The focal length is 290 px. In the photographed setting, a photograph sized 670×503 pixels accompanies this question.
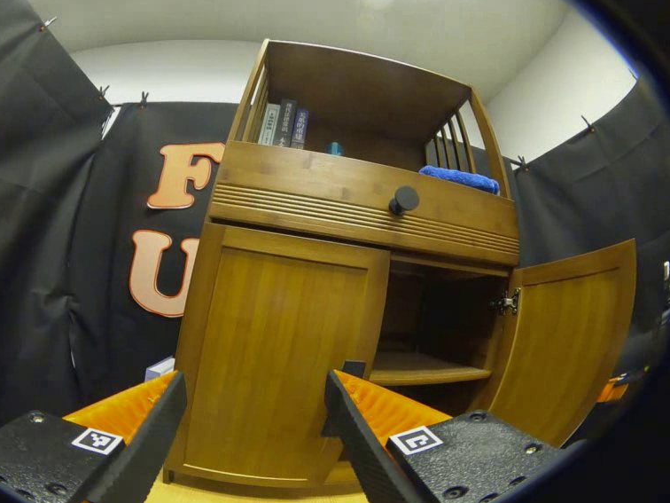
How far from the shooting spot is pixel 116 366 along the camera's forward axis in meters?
0.694

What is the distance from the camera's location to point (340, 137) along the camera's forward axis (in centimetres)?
77.6

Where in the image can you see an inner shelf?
(424, 372)

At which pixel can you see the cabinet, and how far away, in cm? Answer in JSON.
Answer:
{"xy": [349, 267], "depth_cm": 35.9}

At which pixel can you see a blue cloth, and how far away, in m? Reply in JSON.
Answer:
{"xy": [460, 177], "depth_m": 0.454}

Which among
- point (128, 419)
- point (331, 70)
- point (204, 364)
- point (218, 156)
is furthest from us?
point (218, 156)

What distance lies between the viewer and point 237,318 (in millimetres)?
328

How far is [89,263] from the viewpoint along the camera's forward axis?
64.4 cm

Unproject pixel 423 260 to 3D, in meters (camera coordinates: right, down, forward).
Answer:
(0.126, 0.015, 0.389)

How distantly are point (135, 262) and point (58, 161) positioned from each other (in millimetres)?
465

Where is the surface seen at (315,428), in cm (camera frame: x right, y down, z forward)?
(-0.7, 28.5, 33.4)

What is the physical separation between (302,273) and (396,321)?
0.445 metres

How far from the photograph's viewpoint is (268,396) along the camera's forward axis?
0.325 m

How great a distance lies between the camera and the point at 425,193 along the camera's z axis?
396 millimetres

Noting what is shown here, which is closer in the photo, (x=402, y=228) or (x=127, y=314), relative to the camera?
(x=402, y=228)

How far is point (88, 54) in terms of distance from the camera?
0.963 metres

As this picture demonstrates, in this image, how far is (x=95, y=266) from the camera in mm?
661

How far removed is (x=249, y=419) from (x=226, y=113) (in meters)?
1.034

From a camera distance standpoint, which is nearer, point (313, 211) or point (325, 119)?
point (313, 211)

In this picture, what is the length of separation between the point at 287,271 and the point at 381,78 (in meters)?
0.595
